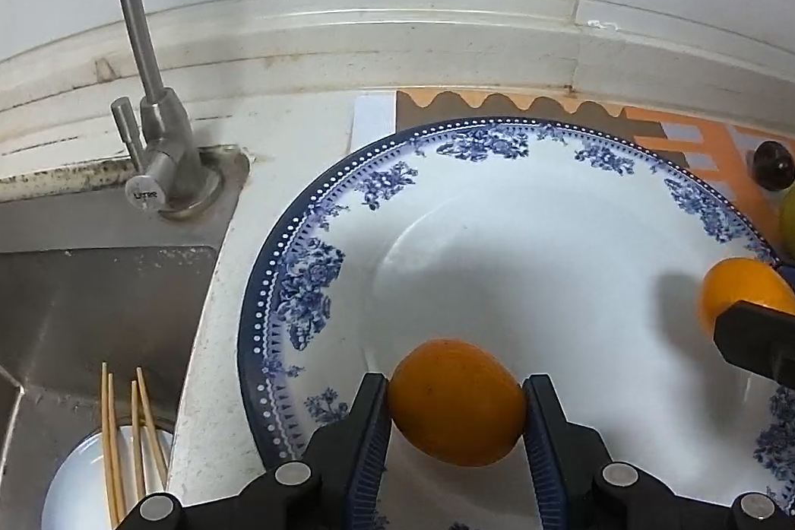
Measured from the camera, the yellow fruit at pixel (454,402) is 10 cm away.
The real-world width of the yellow fruit at pixel (454,402) is close to 3 cm.
The Euclidean distance from the tap at pixel (172,182) to the blue-and-white plate at pixel (560,248) measures 17 cm.
